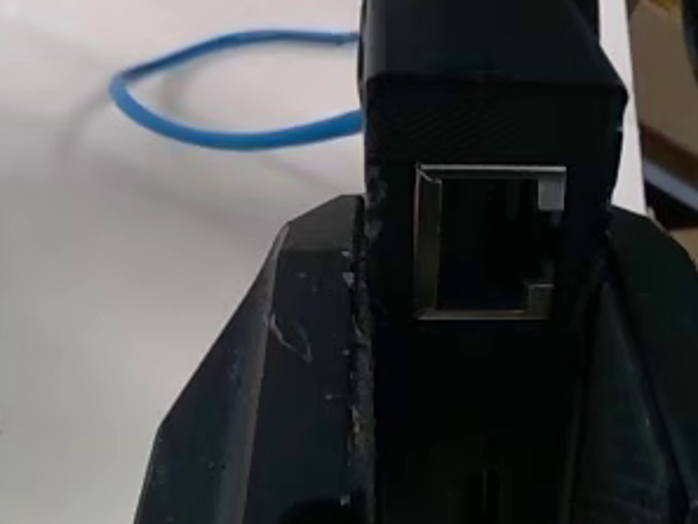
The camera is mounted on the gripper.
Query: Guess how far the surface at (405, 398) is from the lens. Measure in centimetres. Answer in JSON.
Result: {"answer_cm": 8}
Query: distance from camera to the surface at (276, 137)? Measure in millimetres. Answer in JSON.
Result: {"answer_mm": 348}
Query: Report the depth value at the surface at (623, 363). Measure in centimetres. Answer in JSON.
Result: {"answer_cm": 7}
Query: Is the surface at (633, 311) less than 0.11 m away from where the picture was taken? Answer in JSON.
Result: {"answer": true}
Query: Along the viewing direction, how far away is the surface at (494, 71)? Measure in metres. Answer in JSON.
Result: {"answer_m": 0.07}
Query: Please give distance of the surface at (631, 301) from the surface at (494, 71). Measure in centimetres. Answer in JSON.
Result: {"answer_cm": 2}
